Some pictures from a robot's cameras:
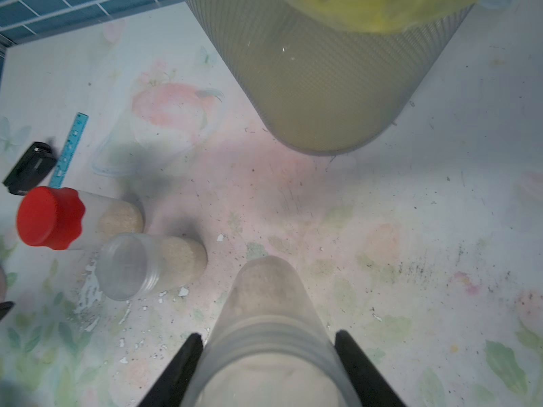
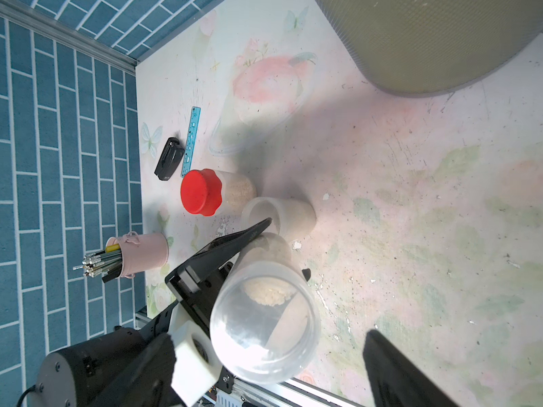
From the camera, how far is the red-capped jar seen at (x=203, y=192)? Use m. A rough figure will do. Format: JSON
{"estimate_m": 0.35}
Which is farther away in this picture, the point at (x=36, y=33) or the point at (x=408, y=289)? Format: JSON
{"estimate": "point at (x=36, y=33)"}
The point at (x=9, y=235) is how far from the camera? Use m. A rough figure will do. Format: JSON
{"estimate_m": 0.48}
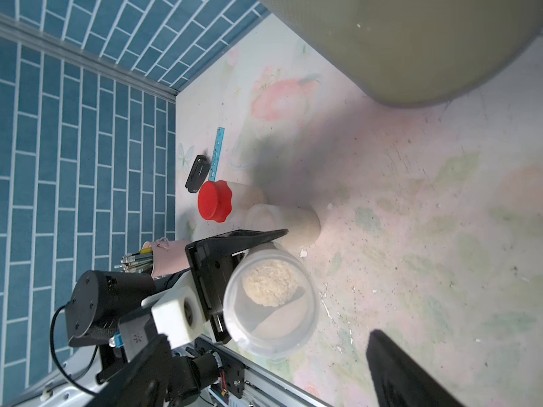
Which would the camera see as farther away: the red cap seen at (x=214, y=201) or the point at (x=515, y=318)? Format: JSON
{"estimate": "red cap seen at (x=214, y=201)"}
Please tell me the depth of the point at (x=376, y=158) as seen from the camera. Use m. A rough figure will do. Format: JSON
{"estimate_m": 0.35}
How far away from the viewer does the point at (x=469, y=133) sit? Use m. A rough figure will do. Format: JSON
{"estimate_m": 0.28}
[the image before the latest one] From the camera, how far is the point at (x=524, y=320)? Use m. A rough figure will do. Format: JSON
{"estimate_m": 0.26}
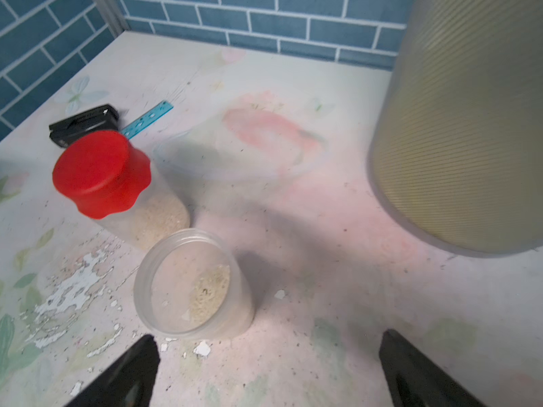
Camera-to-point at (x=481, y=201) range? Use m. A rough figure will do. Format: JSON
{"estimate_m": 0.19}
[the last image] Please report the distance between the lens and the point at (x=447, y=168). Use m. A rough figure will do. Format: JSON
{"estimate_m": 0.19}
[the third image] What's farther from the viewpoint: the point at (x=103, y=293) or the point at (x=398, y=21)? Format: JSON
{"estimate": "point at (x=103, y=293)"}
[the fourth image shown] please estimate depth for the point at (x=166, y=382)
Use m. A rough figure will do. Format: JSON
{"estimate_m": 0.22}
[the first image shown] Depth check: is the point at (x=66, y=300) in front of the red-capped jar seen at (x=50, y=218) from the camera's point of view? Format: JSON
{"estimate": false}
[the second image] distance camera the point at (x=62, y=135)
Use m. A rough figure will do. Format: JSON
{"estimate_m": 0.57}
